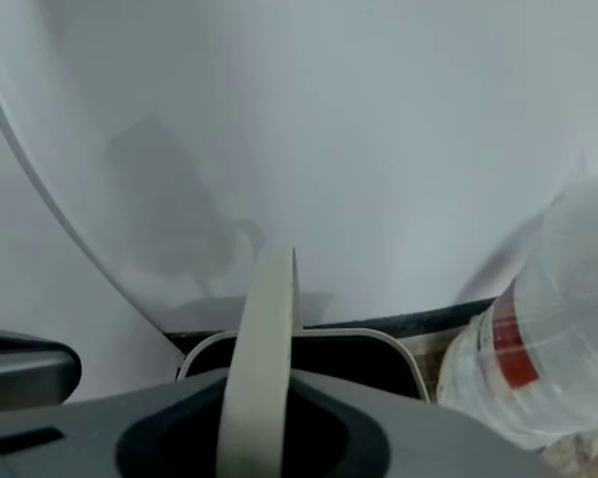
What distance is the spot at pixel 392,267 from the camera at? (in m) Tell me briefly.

Close to 0.311 metres.

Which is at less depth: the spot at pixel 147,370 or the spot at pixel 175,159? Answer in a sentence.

The spot at pixel 175,159 is closer to the camera.

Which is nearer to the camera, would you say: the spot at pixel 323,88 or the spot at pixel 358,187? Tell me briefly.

the spot at pixel 323,88

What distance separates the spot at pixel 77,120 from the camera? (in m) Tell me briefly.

0.128 metres.

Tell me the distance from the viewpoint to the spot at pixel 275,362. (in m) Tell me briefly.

Approximately 0.076 metres.

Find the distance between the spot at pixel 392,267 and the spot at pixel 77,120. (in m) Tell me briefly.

About 0.414 metres apart.

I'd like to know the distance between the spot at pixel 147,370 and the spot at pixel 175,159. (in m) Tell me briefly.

About 0.394 metres, straight-line.

